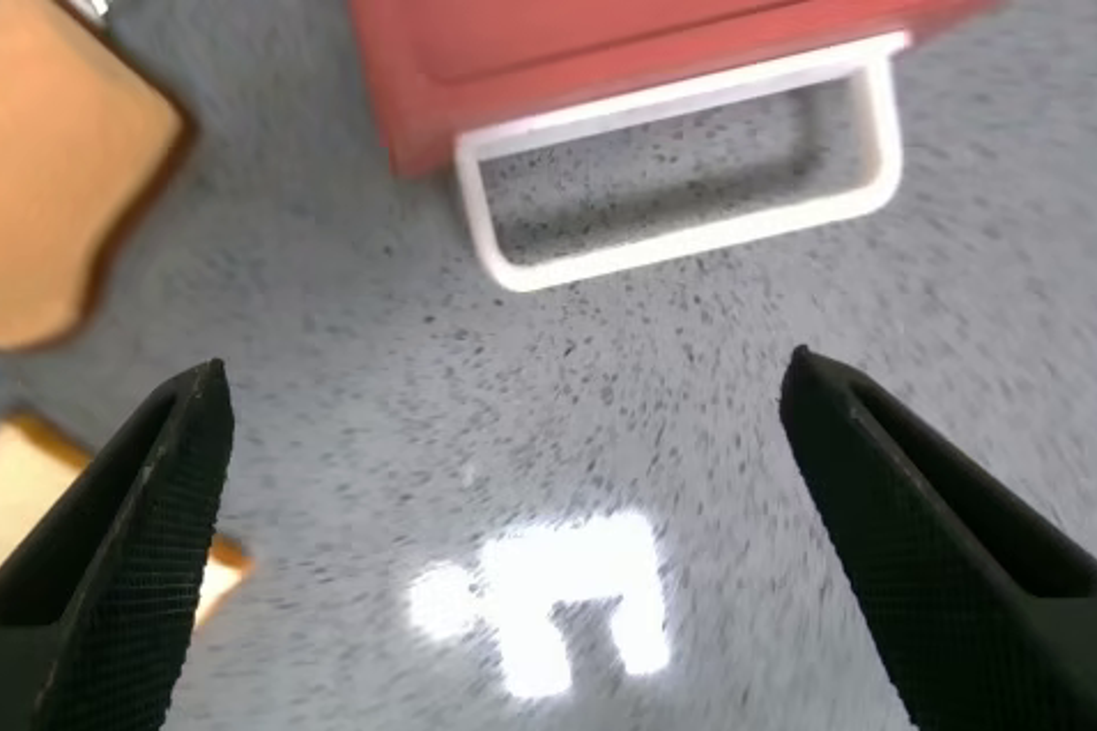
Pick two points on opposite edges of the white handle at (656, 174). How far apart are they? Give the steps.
Real size: about 15.2 cm
Endpoints: (466, 218), (897, 119)
Apparent size = sqrt((897 - 466)^2 + (218 - 119)^2) = 442 px
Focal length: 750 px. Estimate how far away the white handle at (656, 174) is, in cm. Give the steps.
Depth = focal length * real size / apparent size = 750 * 15.2 / 442 = 25.8 cm
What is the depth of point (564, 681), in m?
0.317
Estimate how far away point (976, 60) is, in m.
0.298
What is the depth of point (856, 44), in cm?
23.6
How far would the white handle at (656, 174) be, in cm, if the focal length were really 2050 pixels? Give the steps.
Depth = focal length * real size / apparent size = 2050 * 15.2 / 442 = 70.5 cm
